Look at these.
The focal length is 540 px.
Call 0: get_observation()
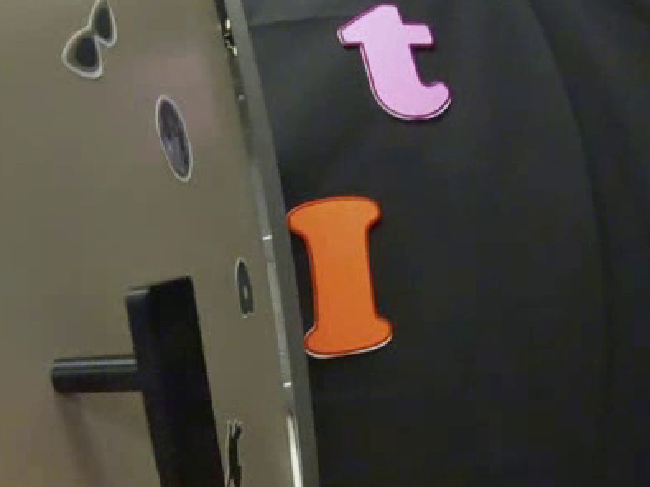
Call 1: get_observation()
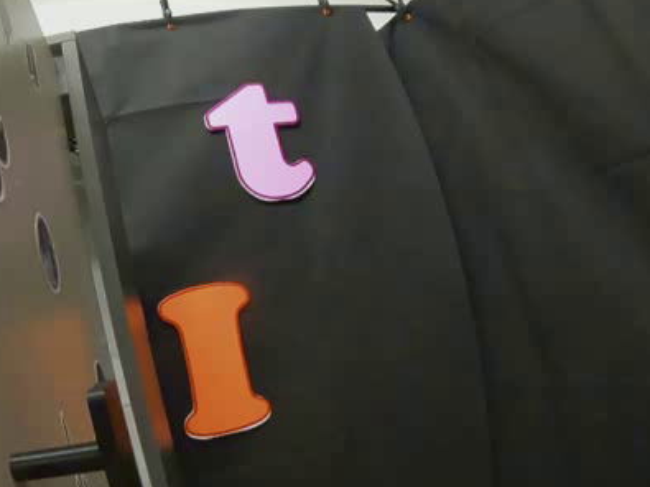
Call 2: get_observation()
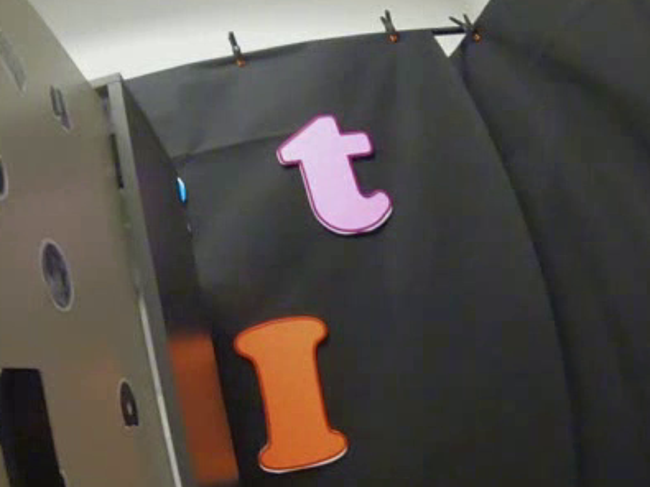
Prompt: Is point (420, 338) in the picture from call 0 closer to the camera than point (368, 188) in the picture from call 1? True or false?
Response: True.

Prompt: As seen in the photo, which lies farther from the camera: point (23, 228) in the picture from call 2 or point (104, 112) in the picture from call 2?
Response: Point (104, 112) in the picture from call 2.

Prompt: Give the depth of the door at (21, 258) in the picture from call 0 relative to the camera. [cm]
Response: 12.2cm.

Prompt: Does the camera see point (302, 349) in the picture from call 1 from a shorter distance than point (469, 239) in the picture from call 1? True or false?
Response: True.

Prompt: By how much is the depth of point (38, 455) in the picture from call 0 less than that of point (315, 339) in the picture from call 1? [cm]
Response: 98.6cm.

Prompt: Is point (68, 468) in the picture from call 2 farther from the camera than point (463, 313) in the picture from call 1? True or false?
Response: False.

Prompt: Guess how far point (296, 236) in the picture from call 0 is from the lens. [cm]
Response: 102.6cm.

